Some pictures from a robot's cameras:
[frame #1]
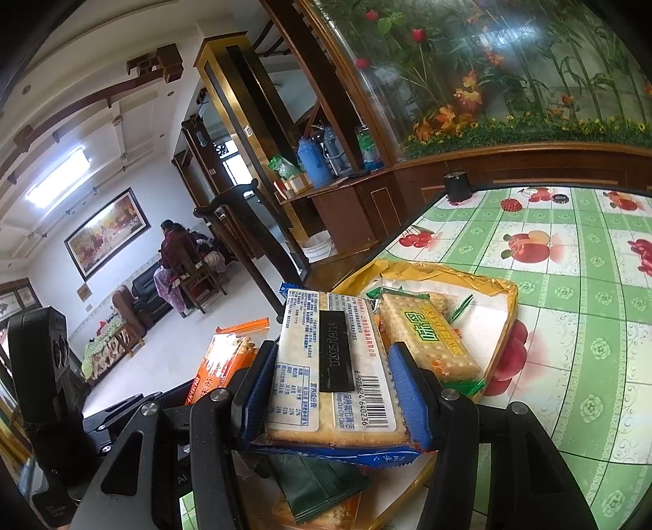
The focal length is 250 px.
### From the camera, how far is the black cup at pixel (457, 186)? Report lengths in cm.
46.1 cm, roughly.

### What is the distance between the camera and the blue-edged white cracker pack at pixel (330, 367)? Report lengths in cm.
Around 10.3 cm.

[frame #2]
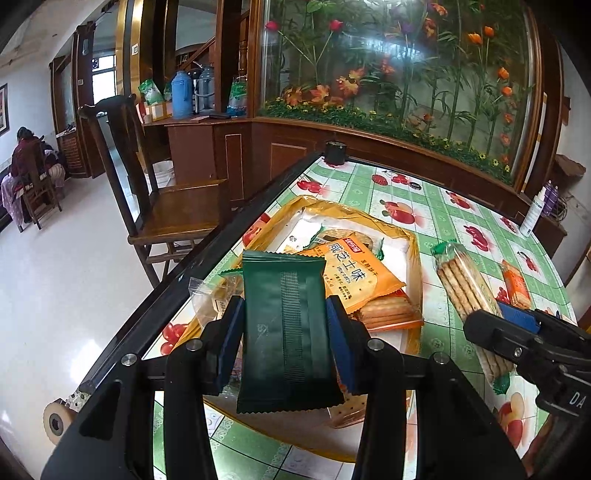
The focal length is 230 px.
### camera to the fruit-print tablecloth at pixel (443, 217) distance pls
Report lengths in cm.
41.6 cm, roughly.

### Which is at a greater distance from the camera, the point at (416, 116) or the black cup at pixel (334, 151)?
The point at (416, 116).

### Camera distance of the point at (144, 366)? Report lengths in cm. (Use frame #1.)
The point at (144, 366) sits about 238.5 cm away.

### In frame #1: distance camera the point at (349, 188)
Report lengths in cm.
Estimated at 139.8 cm.

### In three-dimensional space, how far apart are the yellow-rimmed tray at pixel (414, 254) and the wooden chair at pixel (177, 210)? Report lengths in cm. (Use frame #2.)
That's roughly 87.6 cm.

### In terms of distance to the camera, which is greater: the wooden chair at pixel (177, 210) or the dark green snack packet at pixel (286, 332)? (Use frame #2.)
Looks like the wooden chair.

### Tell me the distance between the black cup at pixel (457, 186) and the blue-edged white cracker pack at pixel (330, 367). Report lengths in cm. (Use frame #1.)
Estimated: 50.6 cm.

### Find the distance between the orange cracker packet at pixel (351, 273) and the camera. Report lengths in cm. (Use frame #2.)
Somewhere near 20.3 cm.

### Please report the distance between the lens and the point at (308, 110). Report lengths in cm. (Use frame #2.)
Estimated at 116.8 cm.

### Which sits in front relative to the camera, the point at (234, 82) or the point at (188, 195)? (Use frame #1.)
The closer one is the point at (234, 82).

